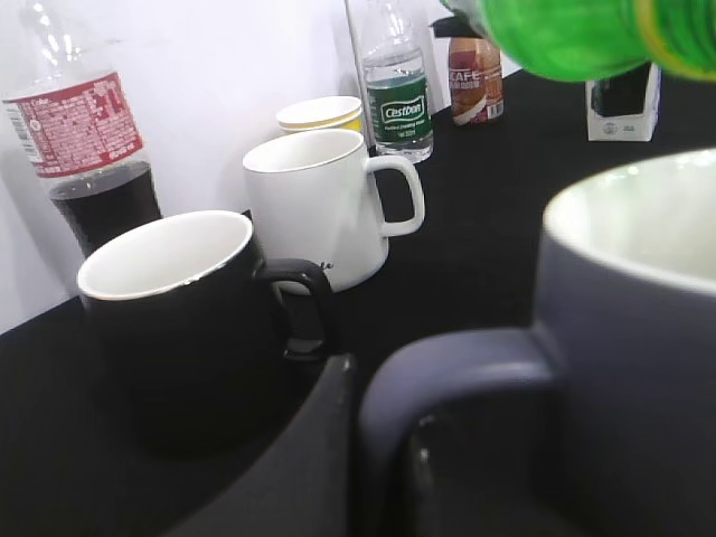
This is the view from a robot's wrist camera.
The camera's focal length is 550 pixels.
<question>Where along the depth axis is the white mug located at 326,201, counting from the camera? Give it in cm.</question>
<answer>32.7</answer>
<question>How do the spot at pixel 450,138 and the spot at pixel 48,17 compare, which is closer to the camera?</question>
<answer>spot at pixel 48,17</answer>
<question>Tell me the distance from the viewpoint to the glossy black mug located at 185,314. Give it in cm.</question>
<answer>22.1</answer>
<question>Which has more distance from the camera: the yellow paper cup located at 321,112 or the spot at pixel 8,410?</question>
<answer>yellow paper cup located at 321,112</answer>
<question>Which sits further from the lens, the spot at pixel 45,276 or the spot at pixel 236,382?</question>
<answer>spot at pixel 45,276</answer>
